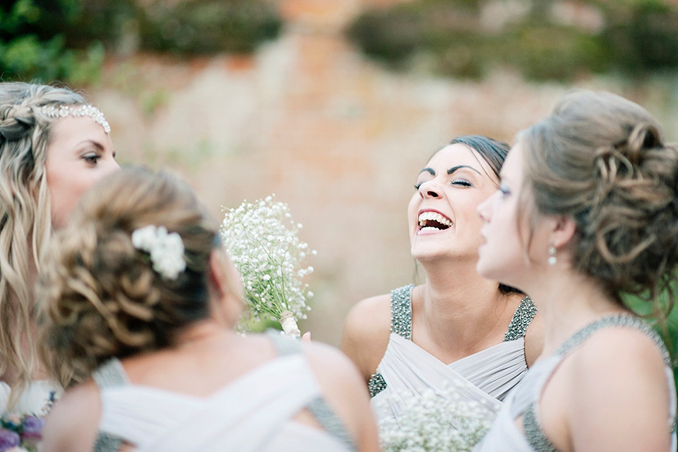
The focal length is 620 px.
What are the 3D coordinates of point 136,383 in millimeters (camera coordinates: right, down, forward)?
(-484, 378, 1475)

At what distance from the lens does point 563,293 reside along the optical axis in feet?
6.16

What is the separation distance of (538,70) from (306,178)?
2.29m

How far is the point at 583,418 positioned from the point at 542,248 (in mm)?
517

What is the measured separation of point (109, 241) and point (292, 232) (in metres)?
1.17

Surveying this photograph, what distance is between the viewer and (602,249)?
1711mm

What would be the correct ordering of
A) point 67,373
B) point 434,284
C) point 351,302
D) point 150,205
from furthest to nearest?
point 351,302
point 434,284
point 67,373
point 150,205

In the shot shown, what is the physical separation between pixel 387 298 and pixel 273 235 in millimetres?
920

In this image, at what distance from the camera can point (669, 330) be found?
3268 mm

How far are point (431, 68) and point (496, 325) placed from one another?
320 cm

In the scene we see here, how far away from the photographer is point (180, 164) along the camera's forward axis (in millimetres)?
5395

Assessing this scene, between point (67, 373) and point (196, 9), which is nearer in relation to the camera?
point (67, 373)

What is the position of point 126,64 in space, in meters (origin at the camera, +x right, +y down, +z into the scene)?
(-1.87, -1.42, 5.43)

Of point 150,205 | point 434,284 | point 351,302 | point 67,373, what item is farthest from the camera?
point 351,302

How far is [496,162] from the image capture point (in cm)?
290

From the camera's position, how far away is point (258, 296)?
8.30ft

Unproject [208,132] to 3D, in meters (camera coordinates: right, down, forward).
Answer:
(-1.15, -0.82, 5.42)

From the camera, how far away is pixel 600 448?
61.2 inches

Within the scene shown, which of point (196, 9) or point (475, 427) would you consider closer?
point (475, 427)

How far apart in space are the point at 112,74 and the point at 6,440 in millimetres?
4218

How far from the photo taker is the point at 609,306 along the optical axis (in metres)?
1.82

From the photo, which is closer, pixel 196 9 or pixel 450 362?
pixel 450 362

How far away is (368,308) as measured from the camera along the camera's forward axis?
3.16 m
